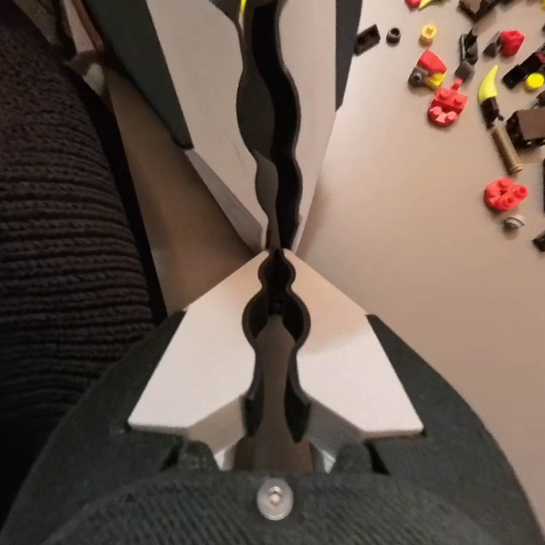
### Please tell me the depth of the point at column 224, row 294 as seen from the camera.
0.103 meters

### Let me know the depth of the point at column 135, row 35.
0.088 meters

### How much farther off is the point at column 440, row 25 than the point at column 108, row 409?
0.112 meters

